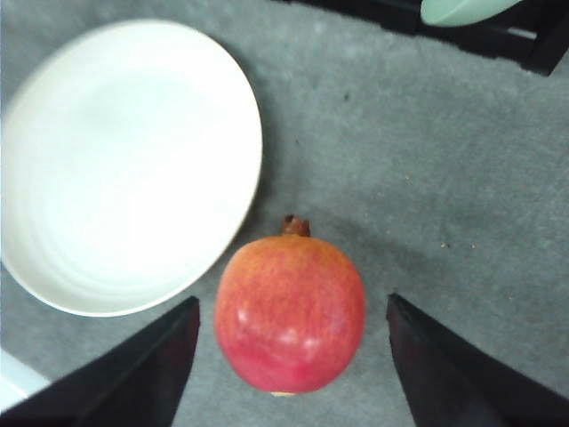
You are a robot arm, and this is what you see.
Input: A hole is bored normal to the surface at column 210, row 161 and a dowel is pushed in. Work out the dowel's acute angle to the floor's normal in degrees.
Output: 7 degrees.
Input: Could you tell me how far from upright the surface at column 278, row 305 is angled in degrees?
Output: 78 degrees.
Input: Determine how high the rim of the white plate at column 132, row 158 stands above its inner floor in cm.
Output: 2.4 centimeters.
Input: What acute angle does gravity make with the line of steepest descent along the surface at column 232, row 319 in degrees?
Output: 61 degrees.
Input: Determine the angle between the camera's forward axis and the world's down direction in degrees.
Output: 18 degrees.
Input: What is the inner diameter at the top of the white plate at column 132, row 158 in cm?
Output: 19.1 centimeters.
